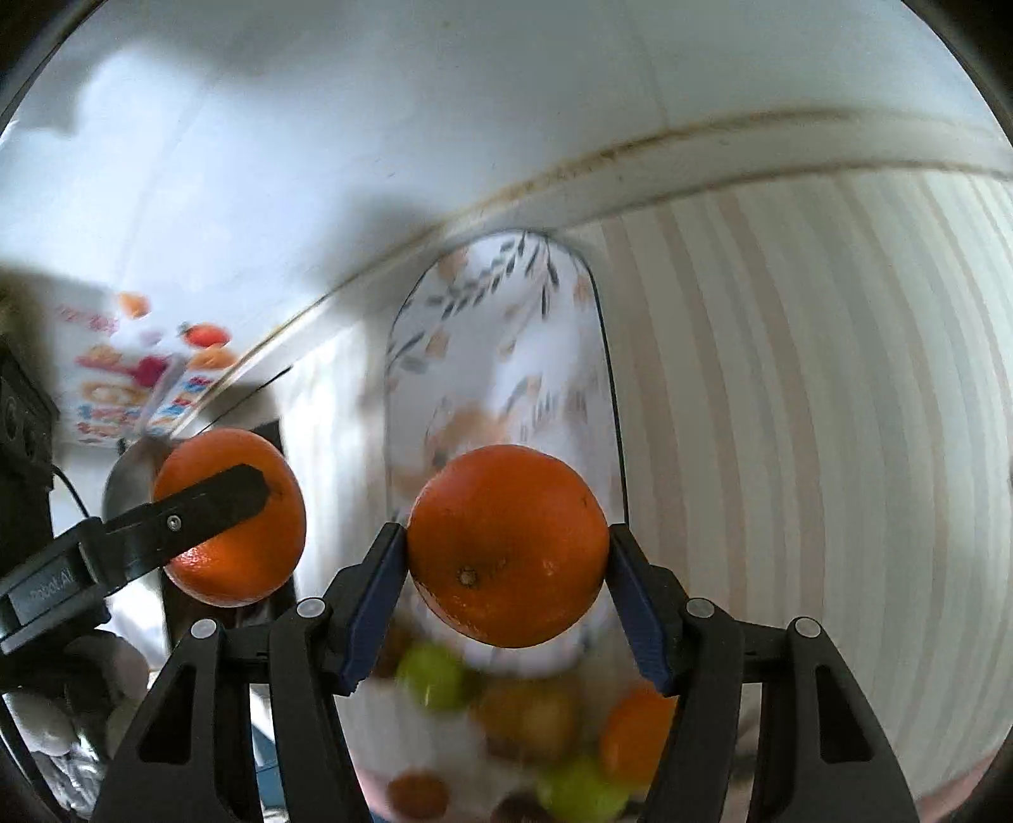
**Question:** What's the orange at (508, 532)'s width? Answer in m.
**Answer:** 0.057

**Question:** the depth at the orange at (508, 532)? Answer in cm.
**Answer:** 9.5

